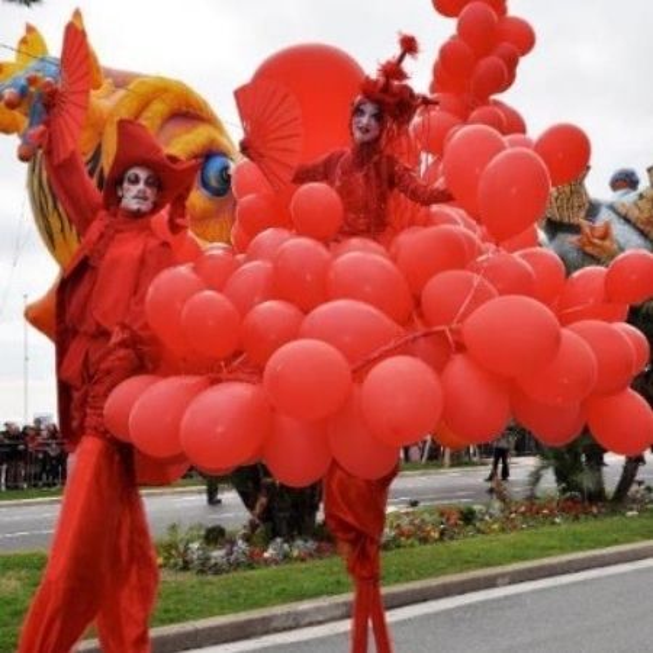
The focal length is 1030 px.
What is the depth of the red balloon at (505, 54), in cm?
462.9
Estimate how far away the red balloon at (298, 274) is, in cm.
324.4
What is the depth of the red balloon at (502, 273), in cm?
322.7
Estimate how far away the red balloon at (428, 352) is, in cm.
312.9
